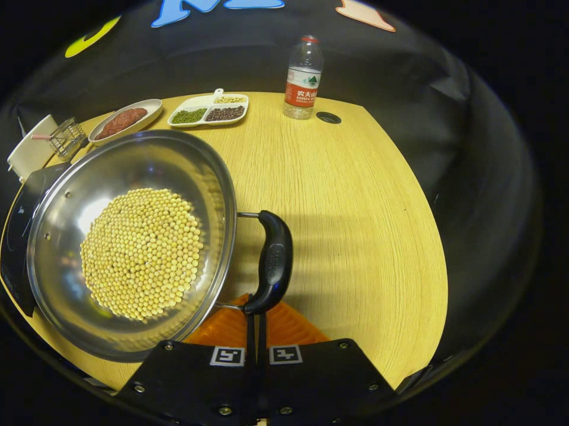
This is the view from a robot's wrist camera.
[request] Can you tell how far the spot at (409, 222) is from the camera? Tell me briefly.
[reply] Estimated at 24.4 cm.
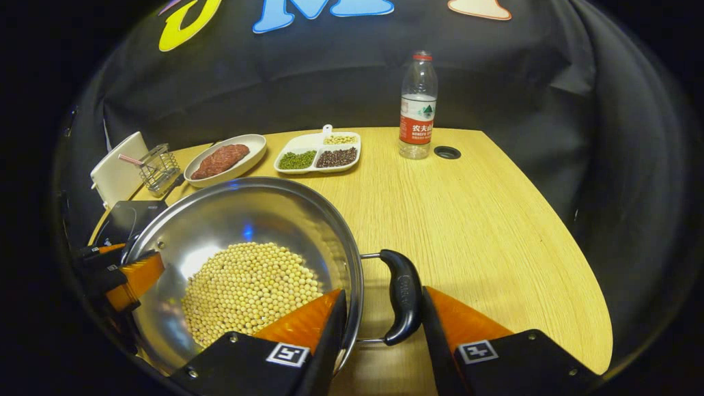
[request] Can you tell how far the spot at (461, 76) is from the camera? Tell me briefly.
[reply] Estimated at 40.3 cm.
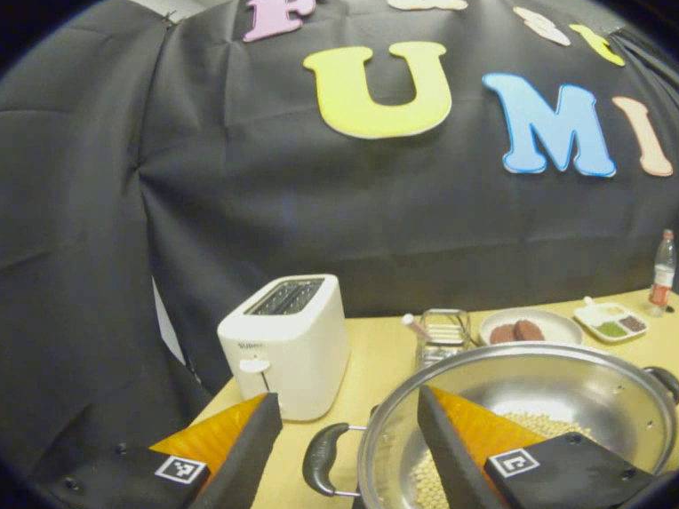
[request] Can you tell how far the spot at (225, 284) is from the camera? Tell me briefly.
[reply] Estimated at 71.6 cm.
